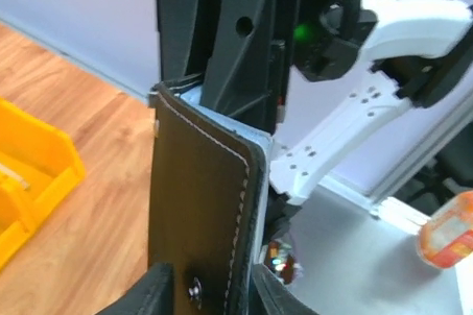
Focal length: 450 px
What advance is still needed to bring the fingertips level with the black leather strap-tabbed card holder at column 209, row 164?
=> 0.009 meters more.
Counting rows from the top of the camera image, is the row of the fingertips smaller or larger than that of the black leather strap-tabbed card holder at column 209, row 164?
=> The row number is larger for the fingertips.
